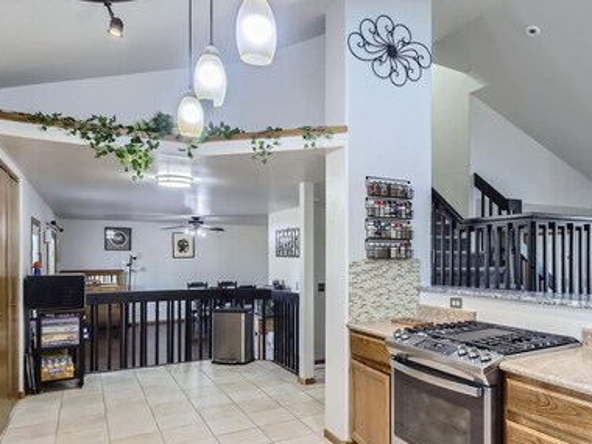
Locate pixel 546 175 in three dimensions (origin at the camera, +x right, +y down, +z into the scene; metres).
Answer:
(3.32, -0.63, 5.69)

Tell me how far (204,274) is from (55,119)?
7.60 metres

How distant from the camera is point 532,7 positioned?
3.65 meters

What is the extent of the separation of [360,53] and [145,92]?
208cm

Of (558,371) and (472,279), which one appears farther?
(472,279)

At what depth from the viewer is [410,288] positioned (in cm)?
336

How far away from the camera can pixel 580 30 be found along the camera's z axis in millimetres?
3717

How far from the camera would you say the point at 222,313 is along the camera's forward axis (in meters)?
5.85

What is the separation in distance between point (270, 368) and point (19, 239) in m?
2.83

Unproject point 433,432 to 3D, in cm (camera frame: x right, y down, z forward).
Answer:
(70, 108, 219)

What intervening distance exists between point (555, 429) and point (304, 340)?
347cm

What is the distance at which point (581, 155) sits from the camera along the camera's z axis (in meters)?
5.41

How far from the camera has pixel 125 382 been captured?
5217mm

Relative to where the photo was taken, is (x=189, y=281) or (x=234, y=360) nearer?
(x=234, y=360)

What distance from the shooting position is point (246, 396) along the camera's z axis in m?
4.48

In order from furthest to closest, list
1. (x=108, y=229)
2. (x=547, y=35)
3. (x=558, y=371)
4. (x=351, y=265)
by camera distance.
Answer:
(x=108, y=229), (x=547, y=35), (x=351, y=265), (x=558, y=371)

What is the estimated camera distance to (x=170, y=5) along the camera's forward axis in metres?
3.12

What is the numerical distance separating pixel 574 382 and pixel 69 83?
435cm

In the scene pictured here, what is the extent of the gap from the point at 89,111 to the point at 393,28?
2658mm

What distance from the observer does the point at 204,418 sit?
394 centimetres

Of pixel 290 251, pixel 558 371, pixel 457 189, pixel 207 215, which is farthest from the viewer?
pixel 207 215

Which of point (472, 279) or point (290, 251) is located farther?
point (290, 251)

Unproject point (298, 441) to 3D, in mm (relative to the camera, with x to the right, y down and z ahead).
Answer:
(28, 1635, 3352)
